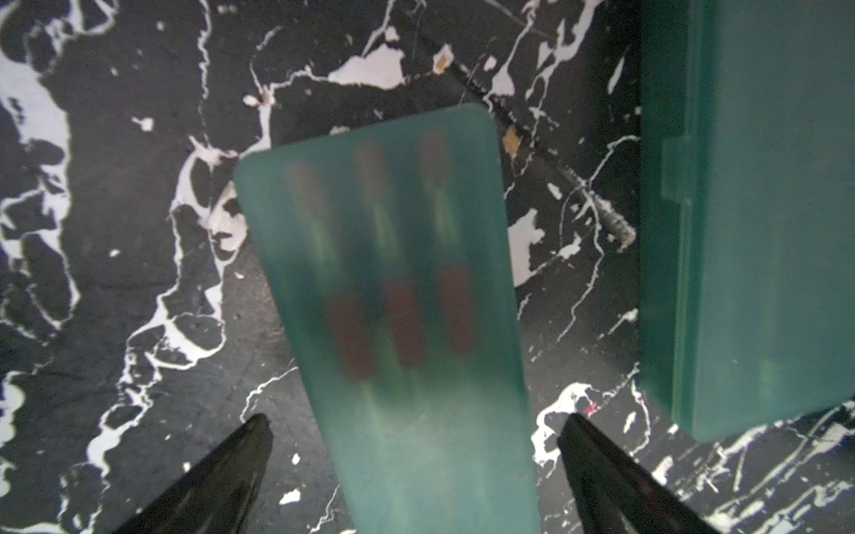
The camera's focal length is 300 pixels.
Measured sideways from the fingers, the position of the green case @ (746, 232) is 10 cm right.
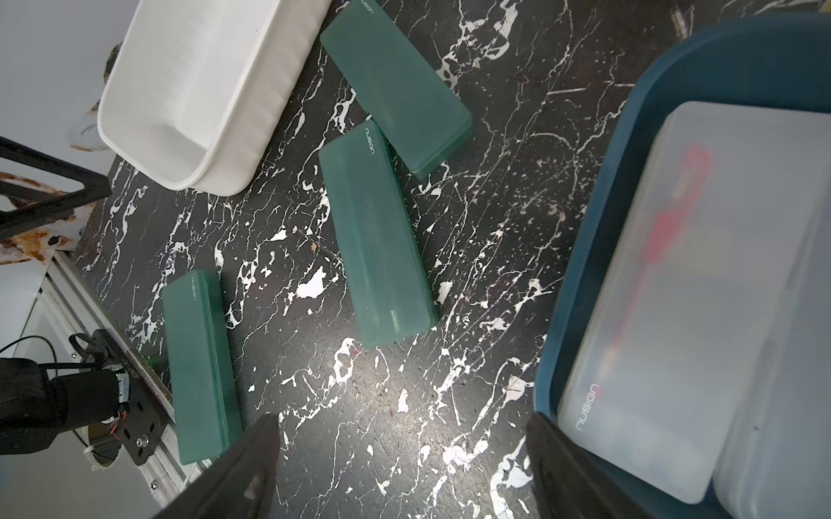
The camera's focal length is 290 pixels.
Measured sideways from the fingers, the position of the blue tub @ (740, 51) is 17 cm right.
